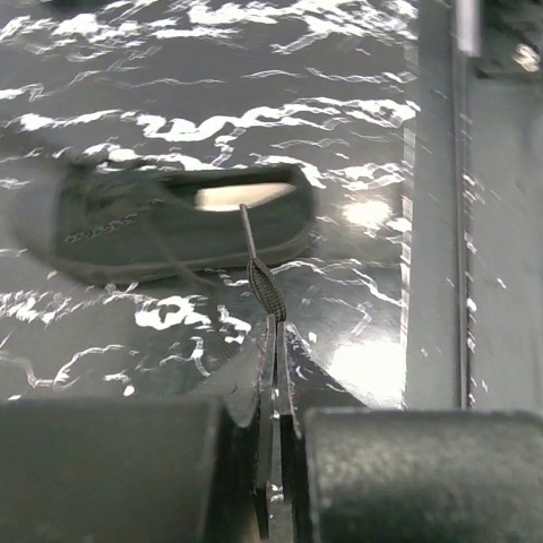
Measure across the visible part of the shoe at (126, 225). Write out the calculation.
Actual size ≈ 23.7 cm
Edges: (11, 226), (313, 224)
Apparent size = √((313 - 11)² + (226 - 224)²) = 302 px
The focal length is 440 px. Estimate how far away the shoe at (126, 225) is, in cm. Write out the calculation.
Distance = focal length · actual size / apparent size = 440 · 23.7 / 302 = 34.5 cm
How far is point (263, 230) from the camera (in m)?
0.304
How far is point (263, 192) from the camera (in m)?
0.306
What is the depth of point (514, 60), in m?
0.358
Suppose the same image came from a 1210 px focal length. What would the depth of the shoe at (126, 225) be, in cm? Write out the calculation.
Distance = focal length · actual size / apparent size = 1210 · 23.7 / 302 = 95.0 cm
